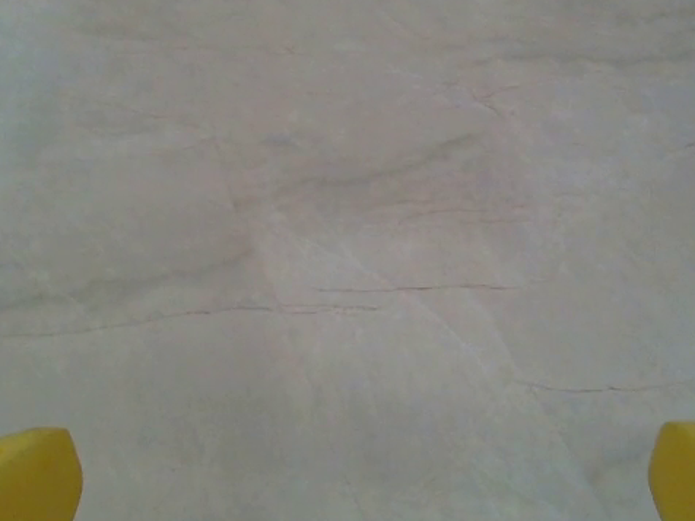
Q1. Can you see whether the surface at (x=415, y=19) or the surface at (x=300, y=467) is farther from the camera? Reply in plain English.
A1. the surface at (x=415, y=19)

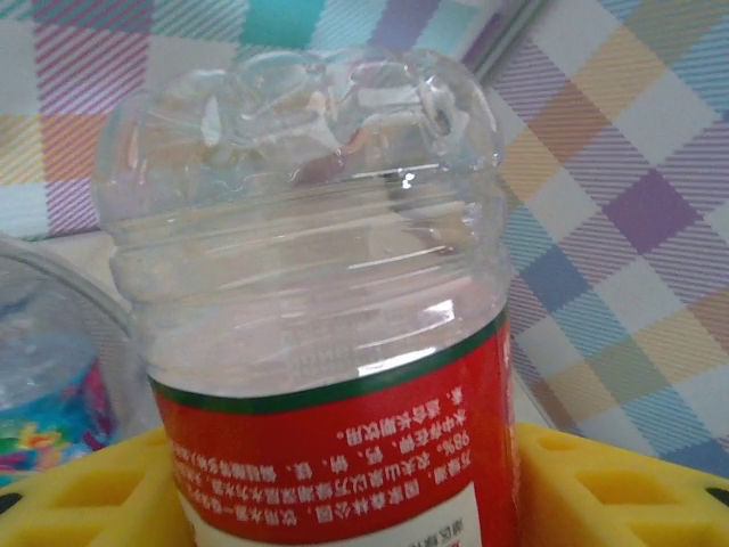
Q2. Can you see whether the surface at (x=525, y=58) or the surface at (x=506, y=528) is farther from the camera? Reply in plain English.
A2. the surface at (x=525, y=58)

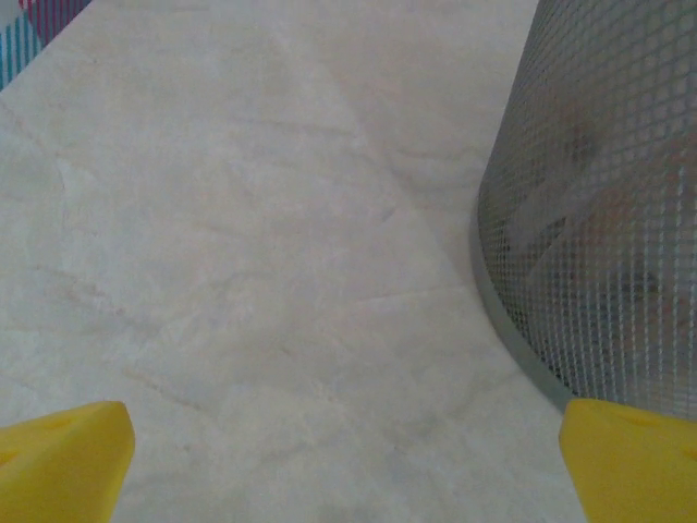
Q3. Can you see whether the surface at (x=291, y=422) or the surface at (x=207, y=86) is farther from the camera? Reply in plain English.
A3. the surface at (x=207, y=86)

